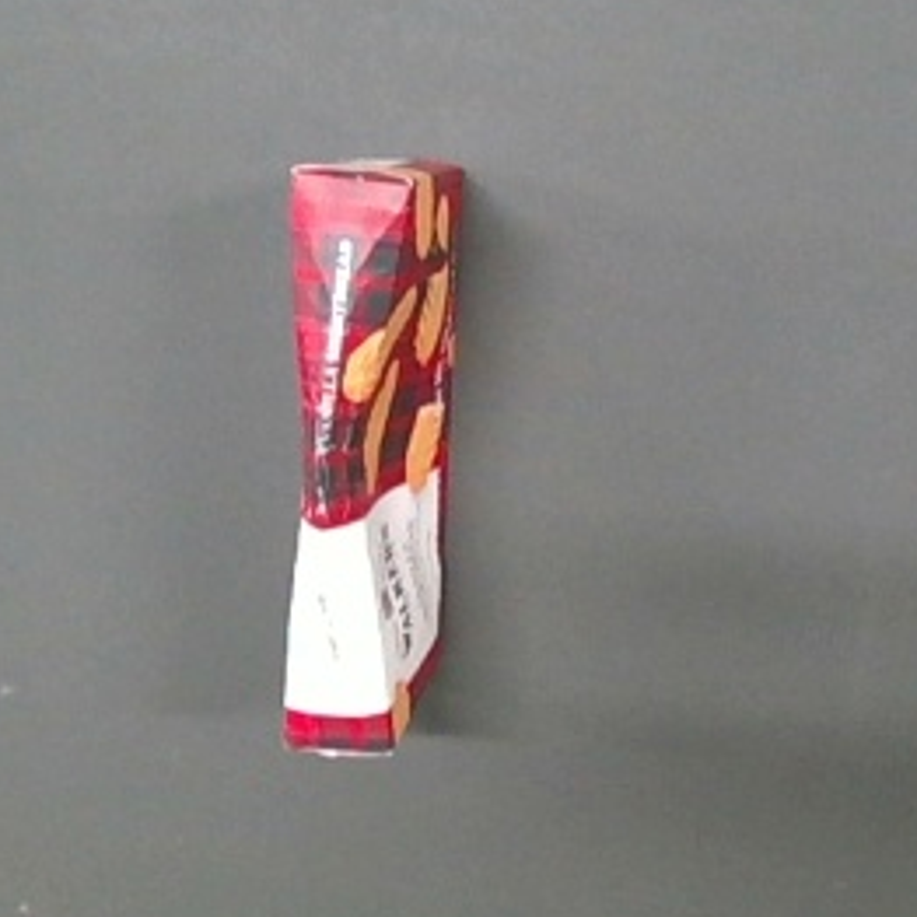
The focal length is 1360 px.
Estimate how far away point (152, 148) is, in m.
0.552
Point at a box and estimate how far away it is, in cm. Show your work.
Position in the image: (372, 218)
Edges: (370, 751), (378, 163)
Apparent size = √((378 - 370)² + (751 - 163)²) = 588 px
Real size ≈ 20.8 cm
Distance = focal length × real size / apparent size = 1360 × 20.8 / 588 = 48.1 cm
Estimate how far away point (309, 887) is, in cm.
63.4
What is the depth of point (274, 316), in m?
0.566
